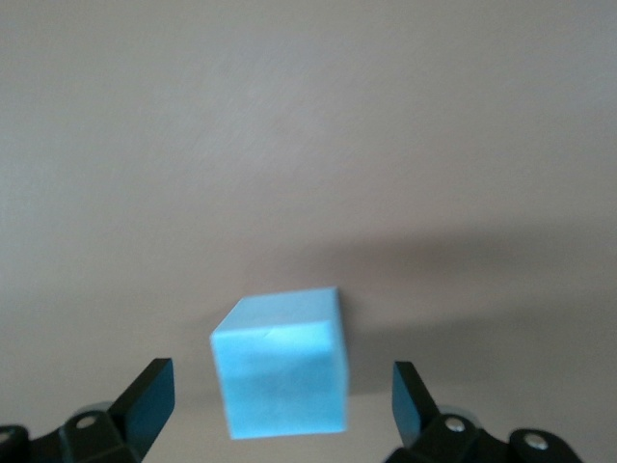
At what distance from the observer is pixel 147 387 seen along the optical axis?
127 mm

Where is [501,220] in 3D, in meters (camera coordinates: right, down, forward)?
(0.113, -0.007, 0.221)

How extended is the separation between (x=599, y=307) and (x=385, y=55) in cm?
19.6

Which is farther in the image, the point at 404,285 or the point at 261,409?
the point at 404,285

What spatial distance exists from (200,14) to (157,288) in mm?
175

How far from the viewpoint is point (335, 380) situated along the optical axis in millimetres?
175

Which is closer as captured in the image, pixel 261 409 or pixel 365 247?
pixel 261 409

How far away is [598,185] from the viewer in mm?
212

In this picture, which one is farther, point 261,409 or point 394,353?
point 394,353

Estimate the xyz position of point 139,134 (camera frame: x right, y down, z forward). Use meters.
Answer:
(-0.110, -0.063, 0.237)

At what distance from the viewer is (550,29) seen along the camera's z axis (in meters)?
0.204

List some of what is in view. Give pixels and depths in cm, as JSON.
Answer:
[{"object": "blue block", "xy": [282, 361], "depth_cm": 17.6}]

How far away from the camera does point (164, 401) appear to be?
141 millimetres

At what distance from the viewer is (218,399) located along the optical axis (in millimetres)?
257

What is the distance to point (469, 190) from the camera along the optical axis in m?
0.220

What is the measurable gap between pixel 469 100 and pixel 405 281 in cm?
11.3

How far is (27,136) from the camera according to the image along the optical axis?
0.245 m

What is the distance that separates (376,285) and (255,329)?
8.9cm
